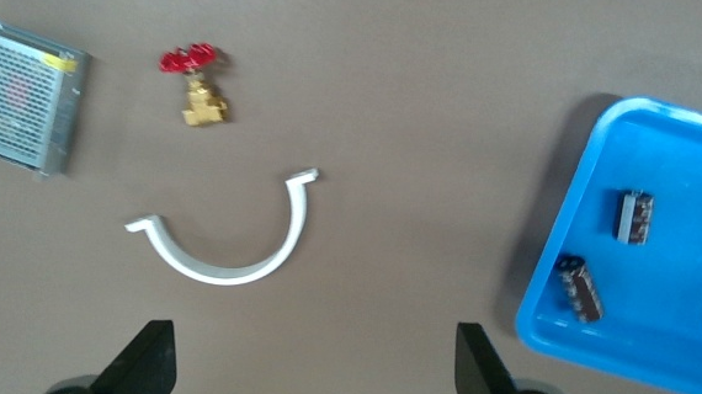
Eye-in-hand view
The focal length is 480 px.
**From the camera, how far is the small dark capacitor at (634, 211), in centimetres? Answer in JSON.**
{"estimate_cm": 43.9}

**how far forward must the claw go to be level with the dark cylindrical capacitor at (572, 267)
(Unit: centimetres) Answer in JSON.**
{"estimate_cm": 29.3}

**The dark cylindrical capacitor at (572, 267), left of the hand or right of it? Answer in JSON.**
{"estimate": "right"}

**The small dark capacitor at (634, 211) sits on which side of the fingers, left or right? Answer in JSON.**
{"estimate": "right"}

